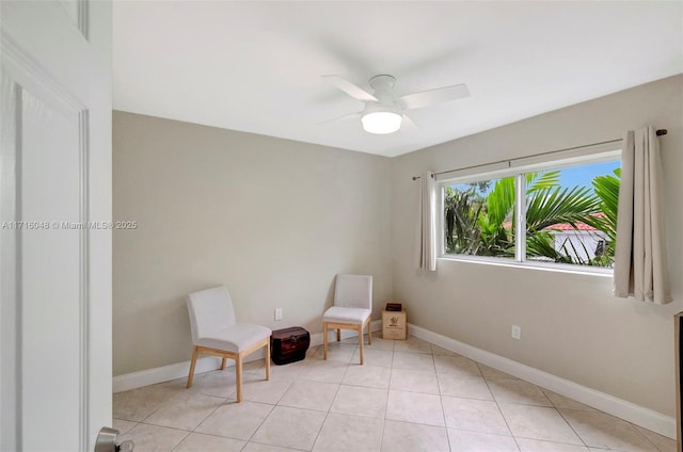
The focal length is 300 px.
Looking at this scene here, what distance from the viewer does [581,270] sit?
2.52 m

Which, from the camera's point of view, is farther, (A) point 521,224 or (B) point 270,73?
(A) point 521,224

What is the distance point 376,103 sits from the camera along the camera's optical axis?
1.91 metres

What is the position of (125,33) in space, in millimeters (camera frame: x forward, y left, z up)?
(1556, 1103, 983)

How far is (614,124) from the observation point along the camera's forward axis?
7.36 feet

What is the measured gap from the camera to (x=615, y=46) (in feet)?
5.46

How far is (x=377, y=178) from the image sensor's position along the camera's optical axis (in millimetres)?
4102

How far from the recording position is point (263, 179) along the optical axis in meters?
3.23

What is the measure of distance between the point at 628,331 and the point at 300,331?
2706mm

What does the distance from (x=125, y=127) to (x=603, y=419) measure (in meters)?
4.31

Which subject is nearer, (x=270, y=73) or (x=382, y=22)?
(x=382, y=22)

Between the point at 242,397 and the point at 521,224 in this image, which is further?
the point at 521,224

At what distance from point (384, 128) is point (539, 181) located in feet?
5.87

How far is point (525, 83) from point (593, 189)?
114 cm

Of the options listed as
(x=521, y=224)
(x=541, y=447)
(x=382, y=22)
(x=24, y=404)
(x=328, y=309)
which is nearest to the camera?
(x=24, y=404)

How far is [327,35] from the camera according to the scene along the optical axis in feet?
5.16

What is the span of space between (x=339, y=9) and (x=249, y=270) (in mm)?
2465

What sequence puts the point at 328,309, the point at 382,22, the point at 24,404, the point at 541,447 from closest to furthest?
the point at 24,404 → the point at 382,22 → the point at 541,447 → the point at 328,309

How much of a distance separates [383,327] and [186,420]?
227 cm

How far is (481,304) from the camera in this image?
311 centimetres

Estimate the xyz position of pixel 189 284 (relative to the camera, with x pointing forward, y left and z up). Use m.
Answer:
(2.83, 1.41, -0.54)

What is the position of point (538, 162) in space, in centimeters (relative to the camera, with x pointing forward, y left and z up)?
(266, -172, 55)

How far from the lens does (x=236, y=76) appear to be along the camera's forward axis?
198 cm
